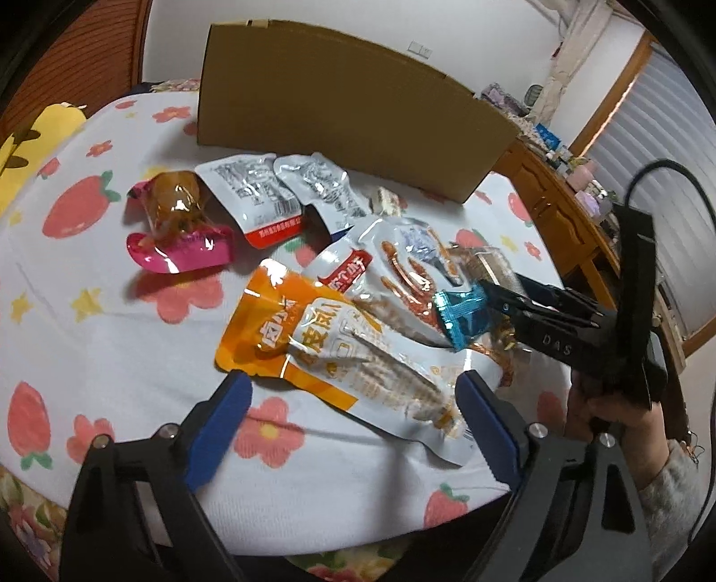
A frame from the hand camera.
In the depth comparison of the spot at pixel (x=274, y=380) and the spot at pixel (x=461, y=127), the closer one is the spot at pixel (x=274, y=380).
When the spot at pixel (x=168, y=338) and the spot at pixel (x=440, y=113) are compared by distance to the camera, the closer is the spot at pixel (x=168, y=338).
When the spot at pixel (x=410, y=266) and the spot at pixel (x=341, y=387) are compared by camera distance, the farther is the spot at pixel (x=410, y=266).
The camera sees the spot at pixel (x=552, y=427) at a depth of 17 centimeters.
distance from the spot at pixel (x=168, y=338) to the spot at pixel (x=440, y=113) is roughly 27 centimeters
